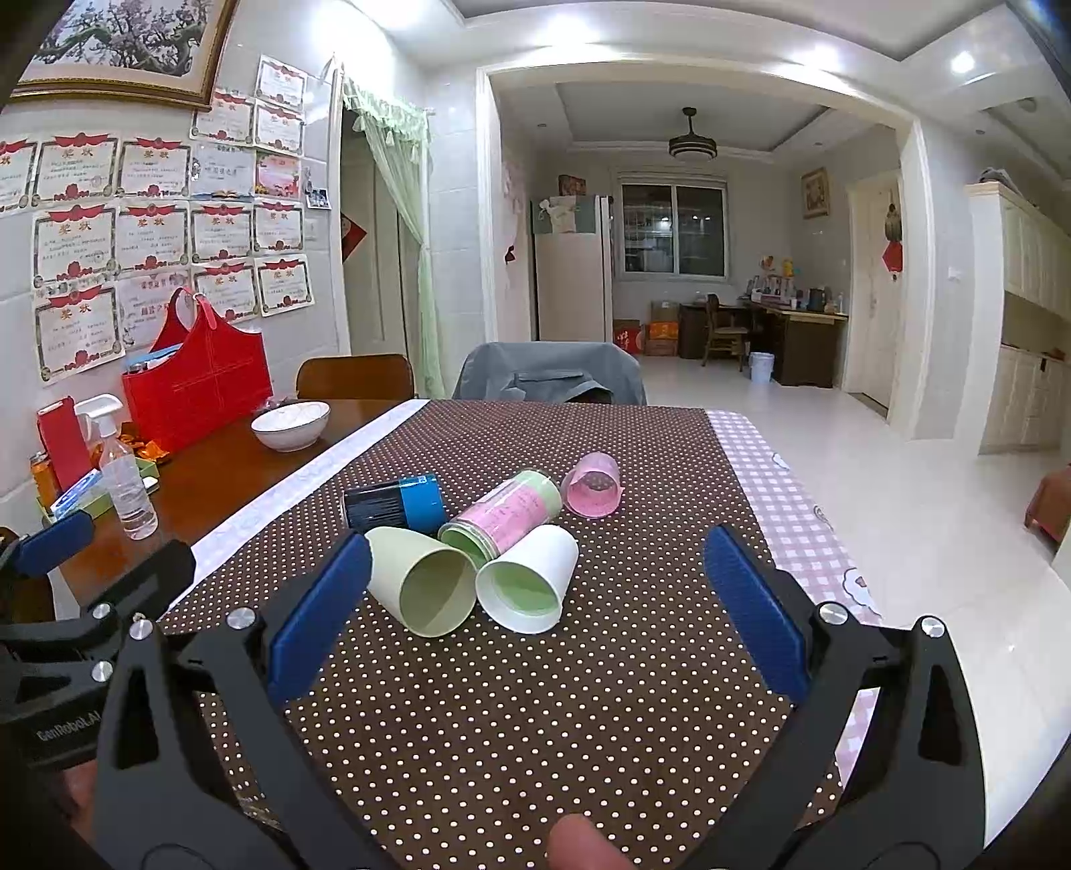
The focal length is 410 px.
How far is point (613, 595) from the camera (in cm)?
34.9
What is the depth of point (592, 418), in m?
0.791
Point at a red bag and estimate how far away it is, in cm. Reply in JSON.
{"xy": [217, 379], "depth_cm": 80.0}
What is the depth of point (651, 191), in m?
4.483
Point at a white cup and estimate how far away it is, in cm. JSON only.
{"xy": [522, 587], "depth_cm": 33.8}
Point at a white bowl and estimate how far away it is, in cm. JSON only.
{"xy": [299, 427], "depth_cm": 66.4}
